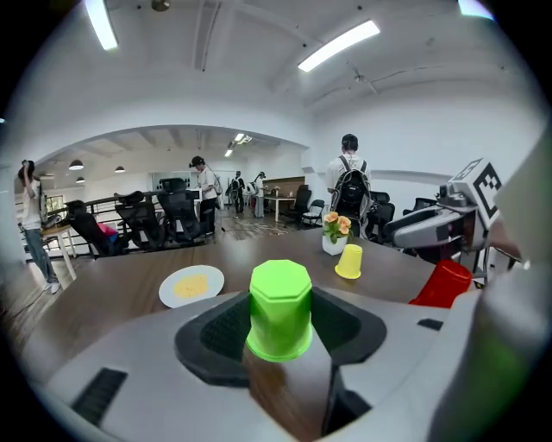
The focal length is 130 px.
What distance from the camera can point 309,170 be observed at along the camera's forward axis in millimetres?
3236

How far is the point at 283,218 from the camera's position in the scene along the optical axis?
4351mm

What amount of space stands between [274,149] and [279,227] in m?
3.046

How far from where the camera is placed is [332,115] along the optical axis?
2335 millimetres

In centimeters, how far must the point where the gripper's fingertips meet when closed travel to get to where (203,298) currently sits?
22.4

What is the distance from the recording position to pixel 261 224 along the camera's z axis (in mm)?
3598

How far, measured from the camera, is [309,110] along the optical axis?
8.651 feet

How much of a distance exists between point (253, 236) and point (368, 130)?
3.086 meters

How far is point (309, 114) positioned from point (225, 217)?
3993 mm

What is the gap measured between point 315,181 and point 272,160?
91.66 inches

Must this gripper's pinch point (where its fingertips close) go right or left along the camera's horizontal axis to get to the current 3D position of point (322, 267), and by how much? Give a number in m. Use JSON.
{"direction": "right", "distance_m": 0.124}

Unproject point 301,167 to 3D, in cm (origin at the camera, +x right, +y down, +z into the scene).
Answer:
(61.6, -153.9, 332.7)

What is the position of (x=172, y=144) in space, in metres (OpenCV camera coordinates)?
(-3.842, -2.893, 3.536)

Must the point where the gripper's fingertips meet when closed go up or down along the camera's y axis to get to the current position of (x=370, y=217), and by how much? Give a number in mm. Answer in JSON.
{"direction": "up", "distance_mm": 147}

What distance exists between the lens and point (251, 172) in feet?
16.806

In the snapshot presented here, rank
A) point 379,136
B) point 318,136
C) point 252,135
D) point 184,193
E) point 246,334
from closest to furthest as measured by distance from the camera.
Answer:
point 246,334
point 184,193
point 379,136
point 252,135
point 318,136

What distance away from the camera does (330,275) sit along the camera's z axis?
1.084ft

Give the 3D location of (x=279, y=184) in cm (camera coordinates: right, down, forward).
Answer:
(4.6, -141.5, 452.9)

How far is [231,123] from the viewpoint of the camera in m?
1.985

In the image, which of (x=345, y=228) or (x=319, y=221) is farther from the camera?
(x=319, y=221)

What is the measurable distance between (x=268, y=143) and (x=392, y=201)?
4.210 meters

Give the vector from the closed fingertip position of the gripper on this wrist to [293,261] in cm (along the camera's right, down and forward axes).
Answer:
(4.0, 6.6, 29.8)

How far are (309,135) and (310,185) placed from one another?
4.233ft

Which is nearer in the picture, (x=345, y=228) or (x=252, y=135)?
(x=345, y=228)

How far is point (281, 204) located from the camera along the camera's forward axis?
447.3 centimetres

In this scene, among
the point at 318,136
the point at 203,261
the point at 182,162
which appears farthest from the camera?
the point at 182,162

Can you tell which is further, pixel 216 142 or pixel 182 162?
pixel 216 142
